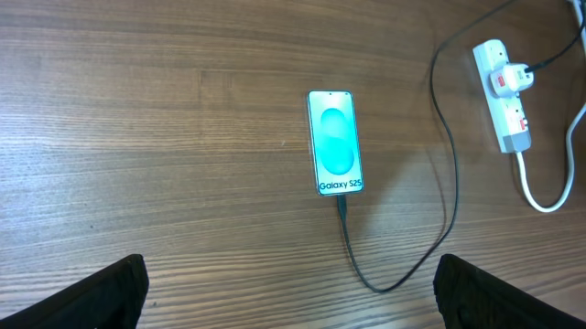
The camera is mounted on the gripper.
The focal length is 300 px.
Would a 200mm advance of the TCP along its approach vector fall short of the phone near (330,104)? (Y/N)
Y
Which way is the phone near (330,104), left or right of the gripper jaws?
right
